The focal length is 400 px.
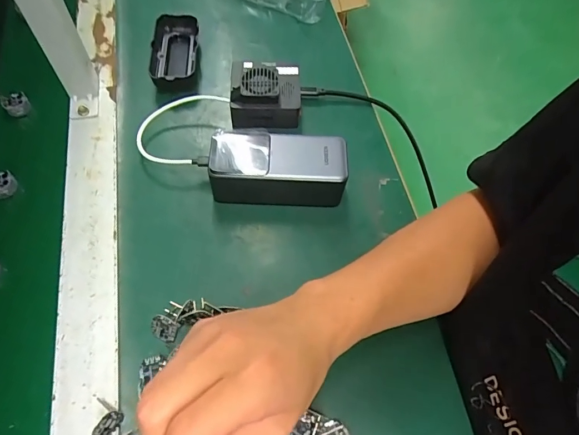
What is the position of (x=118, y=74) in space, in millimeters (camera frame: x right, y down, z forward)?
(-198, -165, 462)

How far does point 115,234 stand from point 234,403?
0.807 feet

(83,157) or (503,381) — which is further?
(83,157)

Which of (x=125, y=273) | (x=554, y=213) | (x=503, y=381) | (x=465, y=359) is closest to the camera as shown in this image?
(x=554, y=213)

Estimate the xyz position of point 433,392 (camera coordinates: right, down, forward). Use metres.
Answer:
(0.123, 0.150, 0.341)

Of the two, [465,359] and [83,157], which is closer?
[465,359]

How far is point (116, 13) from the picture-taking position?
0.506 metres

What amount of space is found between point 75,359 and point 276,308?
191 mm

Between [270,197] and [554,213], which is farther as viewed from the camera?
[270,197]

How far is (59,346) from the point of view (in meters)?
0.329

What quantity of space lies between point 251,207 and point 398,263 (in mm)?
163

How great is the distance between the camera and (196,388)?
193 mm

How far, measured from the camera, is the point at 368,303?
279 millimetres

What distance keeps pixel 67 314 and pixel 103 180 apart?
0.135 m

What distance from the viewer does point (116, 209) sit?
15.38 inches

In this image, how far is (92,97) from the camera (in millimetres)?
445

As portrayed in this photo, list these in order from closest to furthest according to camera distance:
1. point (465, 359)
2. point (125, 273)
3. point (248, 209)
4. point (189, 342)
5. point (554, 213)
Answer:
point (189, 342) → point (554, 213) → point (465, 359) → point (125, 273) → point (248, 209)

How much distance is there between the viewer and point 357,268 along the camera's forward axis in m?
0.298

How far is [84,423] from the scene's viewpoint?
0.303 m

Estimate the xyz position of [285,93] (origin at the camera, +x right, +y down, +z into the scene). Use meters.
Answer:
(-0.004, -0.134, 0.430)

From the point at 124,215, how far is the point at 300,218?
173 mm

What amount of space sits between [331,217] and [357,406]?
0.573 ft

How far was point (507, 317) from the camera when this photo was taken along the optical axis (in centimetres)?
29.9
